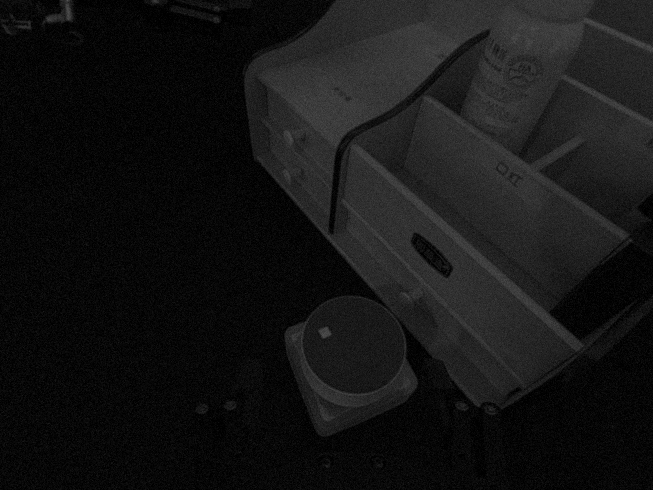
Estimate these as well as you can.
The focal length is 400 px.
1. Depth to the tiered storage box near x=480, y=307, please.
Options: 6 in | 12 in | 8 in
8 in
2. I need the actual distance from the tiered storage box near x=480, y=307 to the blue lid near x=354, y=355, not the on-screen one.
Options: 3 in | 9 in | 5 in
3 in
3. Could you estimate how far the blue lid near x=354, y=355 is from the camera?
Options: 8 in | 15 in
8 in
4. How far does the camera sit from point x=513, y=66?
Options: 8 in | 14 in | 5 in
8 in
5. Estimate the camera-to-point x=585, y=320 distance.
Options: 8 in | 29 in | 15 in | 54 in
8 in
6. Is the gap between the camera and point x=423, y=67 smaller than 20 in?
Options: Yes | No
Yes
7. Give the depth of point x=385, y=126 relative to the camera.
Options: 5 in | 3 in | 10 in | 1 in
10 in
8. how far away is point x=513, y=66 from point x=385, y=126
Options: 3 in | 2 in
3 in
